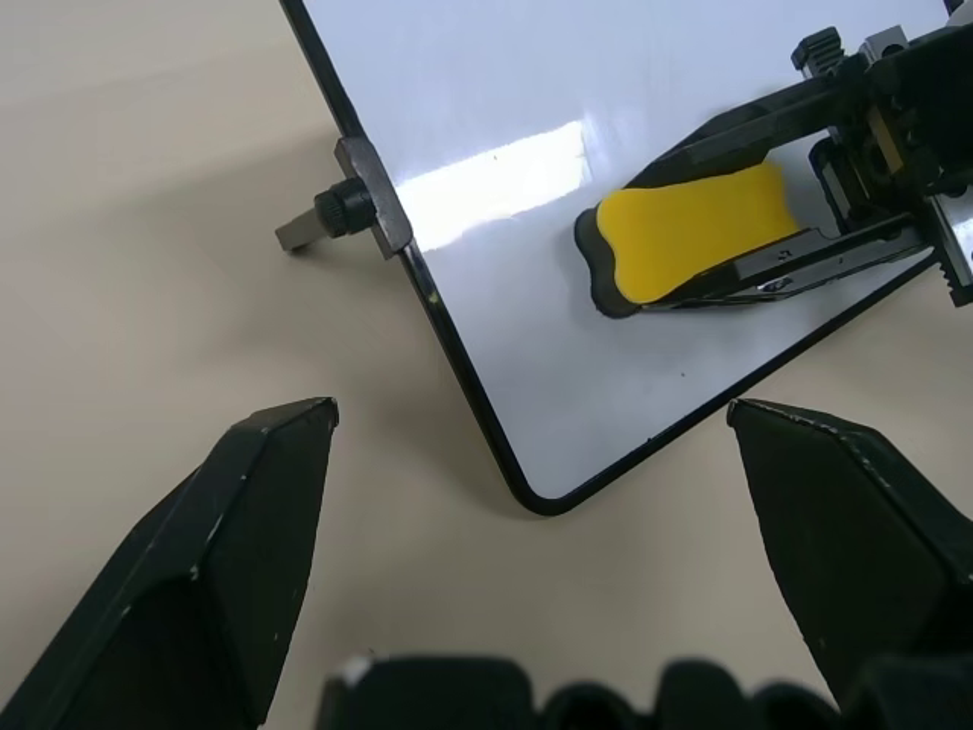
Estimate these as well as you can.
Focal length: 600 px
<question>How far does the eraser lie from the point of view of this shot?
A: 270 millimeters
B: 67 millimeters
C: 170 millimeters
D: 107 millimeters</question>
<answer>C</answer>
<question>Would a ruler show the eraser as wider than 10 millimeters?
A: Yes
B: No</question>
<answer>A</answer>
